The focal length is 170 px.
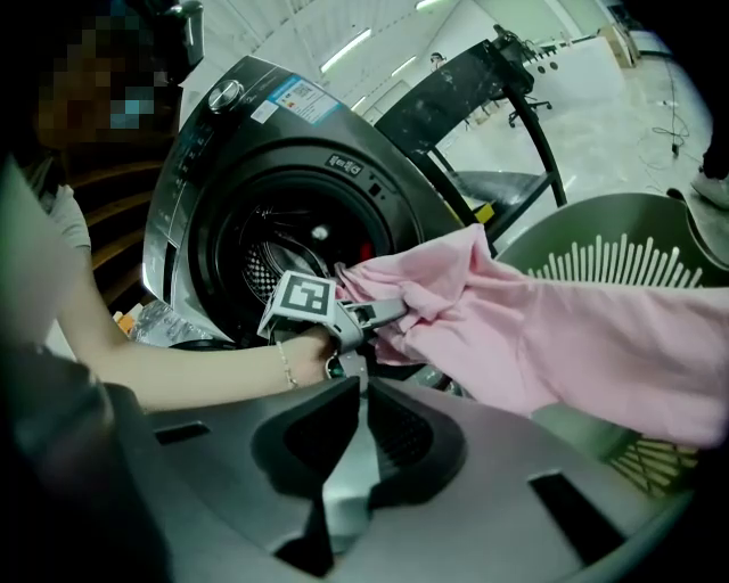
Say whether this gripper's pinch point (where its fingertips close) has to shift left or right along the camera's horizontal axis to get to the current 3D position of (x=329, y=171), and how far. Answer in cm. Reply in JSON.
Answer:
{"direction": "left", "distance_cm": 5.7}

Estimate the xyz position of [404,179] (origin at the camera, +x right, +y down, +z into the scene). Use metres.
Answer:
(0.064, -0.202, 0.269)

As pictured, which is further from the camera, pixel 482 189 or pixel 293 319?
pixel 482 189

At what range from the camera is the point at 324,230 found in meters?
0.73

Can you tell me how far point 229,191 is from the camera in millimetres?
223

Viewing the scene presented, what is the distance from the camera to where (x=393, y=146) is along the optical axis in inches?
9.49

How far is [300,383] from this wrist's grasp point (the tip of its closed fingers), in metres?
0.11

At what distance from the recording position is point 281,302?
0.17 m

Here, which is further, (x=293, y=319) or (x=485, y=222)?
(x=485, y=222)

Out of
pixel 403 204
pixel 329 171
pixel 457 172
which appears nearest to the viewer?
pixel 329 171

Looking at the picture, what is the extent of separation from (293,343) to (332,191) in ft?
0.81

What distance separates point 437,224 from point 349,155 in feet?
0.69

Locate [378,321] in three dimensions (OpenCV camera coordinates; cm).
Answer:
(1.4, 3.9, 23.0)

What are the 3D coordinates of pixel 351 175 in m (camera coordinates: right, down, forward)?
(-0.029, -0.197, 0.255)

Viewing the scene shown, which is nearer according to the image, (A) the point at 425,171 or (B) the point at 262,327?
(B) the point at 262,327

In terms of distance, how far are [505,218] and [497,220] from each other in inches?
1.24

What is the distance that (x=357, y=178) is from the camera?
0.848 feet

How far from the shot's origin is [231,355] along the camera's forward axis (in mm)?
151

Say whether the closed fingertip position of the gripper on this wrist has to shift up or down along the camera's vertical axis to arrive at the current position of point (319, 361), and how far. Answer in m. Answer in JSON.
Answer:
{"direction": "down", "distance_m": 0.029}

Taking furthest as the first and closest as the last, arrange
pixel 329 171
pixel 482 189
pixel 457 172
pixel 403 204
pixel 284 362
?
1. pixel 457 172
2. pixel 482 189
3. pixel 403 204
4. pixel 329 171
5. pixel 284 362

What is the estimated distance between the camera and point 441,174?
0.40 m

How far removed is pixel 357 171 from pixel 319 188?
0.07 meters

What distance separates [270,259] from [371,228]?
0.59 meters

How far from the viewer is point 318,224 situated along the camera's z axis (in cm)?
70.7

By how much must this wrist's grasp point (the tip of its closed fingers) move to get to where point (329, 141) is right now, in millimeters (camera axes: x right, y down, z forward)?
(-54, -291, 108)

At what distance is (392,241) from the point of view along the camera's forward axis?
1.063 feet

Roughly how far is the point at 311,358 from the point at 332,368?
0.03 m
